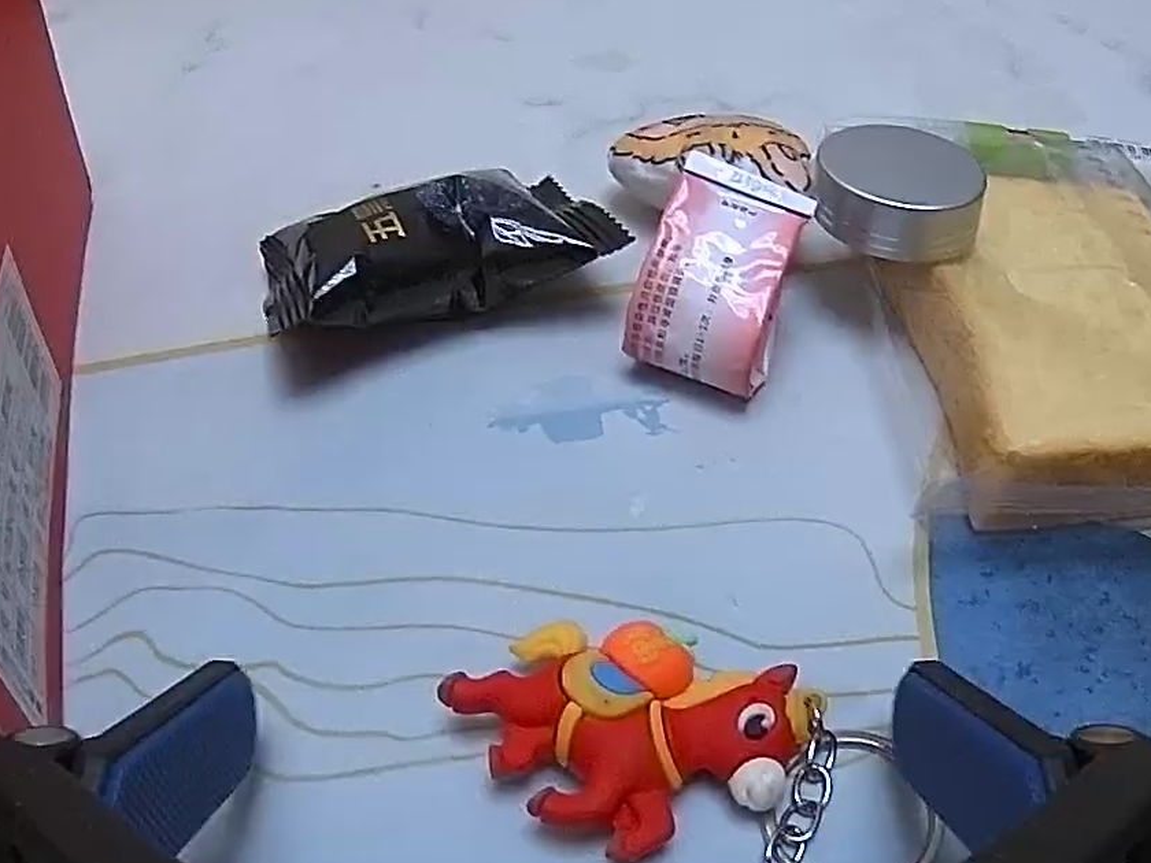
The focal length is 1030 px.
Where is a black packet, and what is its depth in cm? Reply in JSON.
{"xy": [451, 245], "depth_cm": 22.1}
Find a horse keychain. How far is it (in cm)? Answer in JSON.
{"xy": [626, 715], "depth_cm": 14.9}
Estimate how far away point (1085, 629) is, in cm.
17.3
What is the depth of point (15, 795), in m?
0.081
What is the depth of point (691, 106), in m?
0.319
